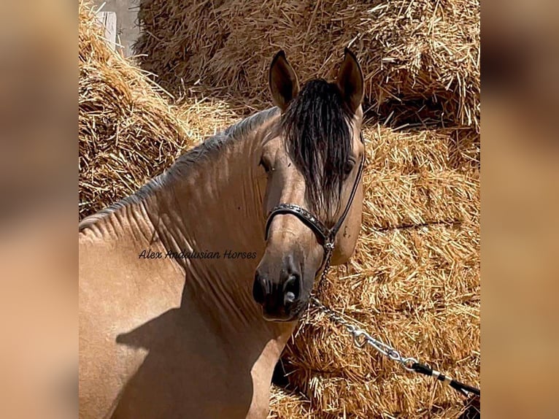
i need the depth for the leather bridle
Use metres. Round it.
Answer: 2.0
Tell me how far into the scene the lead rope near (387, 348) sits, measured from the camera. Use metres. Round it.
Answer: 2.3
What's the range from the camera to the point at (225, 266) (metres)? Round it.
Answer: 2.2
From where this photo was taken, how far away is the black rope near (445, 379) (metres)? Round it.
Answer: 2.1
What's the z-distance of the point at (163, 347) from the camera (metres)? Round it.
Answer: 2.0
In the actual world, the point at (225, 266) is how far from the leather bridle near (316, 223) (metres)? Round it.
Answer: 0.3
How far is the point at (115, 174) from me, looking through this camera (metres)? Round it.
Answer: 2.7
